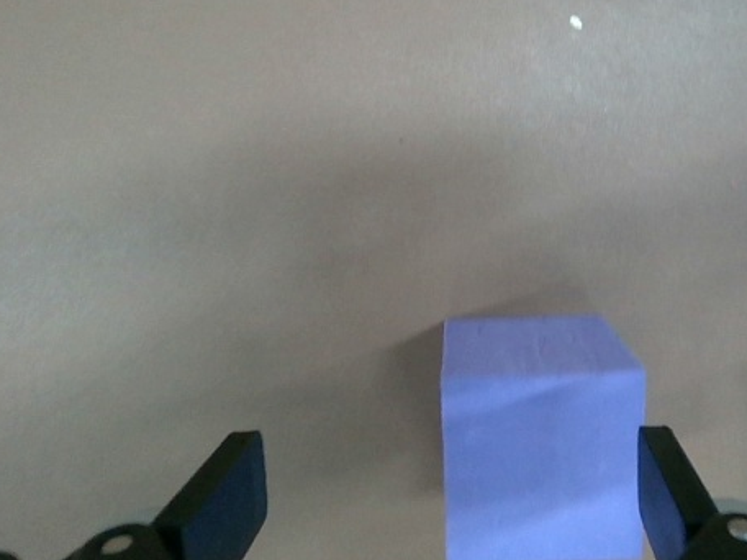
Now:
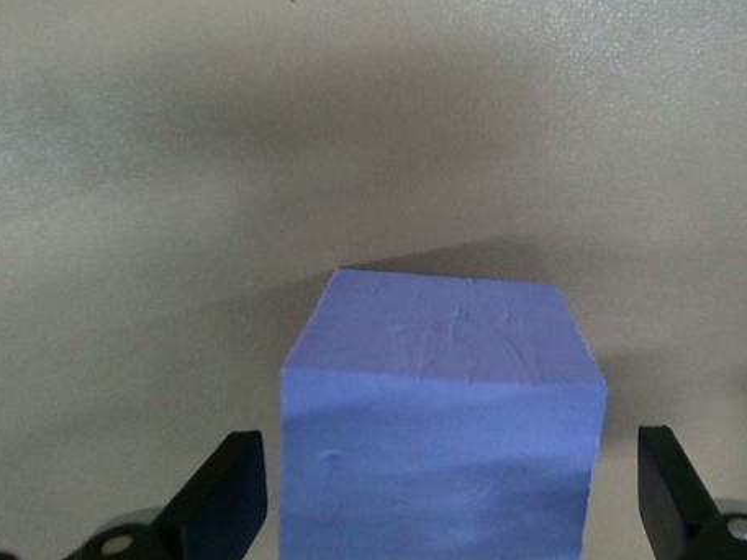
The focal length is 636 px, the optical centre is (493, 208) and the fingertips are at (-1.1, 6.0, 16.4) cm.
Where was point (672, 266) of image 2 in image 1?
[684, 293]
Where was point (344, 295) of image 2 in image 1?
[459, 336]
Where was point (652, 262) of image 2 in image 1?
[669, 292]
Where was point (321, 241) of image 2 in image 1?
[431, 300]
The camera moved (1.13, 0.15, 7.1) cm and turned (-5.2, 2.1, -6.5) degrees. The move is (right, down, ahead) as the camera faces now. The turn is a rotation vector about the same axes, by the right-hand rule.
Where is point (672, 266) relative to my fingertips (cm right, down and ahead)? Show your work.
In image 1: (684, 293)
Lens distortion: small
Corrected for the turn = (684, 293) rotated by (5.2, -2.1, 6.5) degrees = (650, 254)
Parallax in x = 650 − 672 = -22 px
Pixels from centre = 650 − 493 = 157 px
Depth = (focal length × move right − pixels from centre × move ahead) ÷ parallax = (636 × 1.13 − 157 × 7.1) ÷ (-22) = (718.68 − 1114.7) ÷ (-22) = -396.02 ÷ (-22) = 18.0 cm
Right of the camera = (x − centre x) × depth ÷ focal length = (672 − 493) × 18.0 ÷ 636 = 5.1 cm
Down from the camera = (y − centre y) × depth ÷ focal length = (266 − 208) × 18.0 ÷ 636 = 1.6 cm
Offset = (right, down, depth) − fingertips = (5.1, 1.6, 18.0) − (-1.1, 6.0, 16.4) = (6.2, -4.4, 1.6) cm
Between the fingers? no
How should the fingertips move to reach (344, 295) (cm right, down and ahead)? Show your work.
In image 1: (459, 336)
Lens distortion: small
Corrected for the turn = (459, 336) rotated by (5.2, -2.1, 6.5) degrees = (425, 271)
Parallax in x = 425 − 344 = 81 px
Pixels from centre = 425 − 493 = -68 px
Depth = (focal length × move right − pixels from centre × move ahead) ÷ parallax = (636 × 1.13 − (-68) × 7.1) ÷ 81 = (718.68 − (-482.8)) ÷ 81 = 1201.48 ÷ 81 = 14.8 cm
Right of the camera = (x − centre x) × depth ÷ focal length = (344 − 493) × 14.8 ÷ 636 = -3.5 cm
Down from the camera = (y − centre y) × depth ÷ focal length = (295 − 208) × 14.8 ÷ 636 = 2.0 cm
Offset = (right, down, depth) − fingertips = (-3.5, 2.0, 14.8) − (-1.1, 6.0, 16.4) = (-2.4, -4.0, -1.6) cm
Between the fingers? no
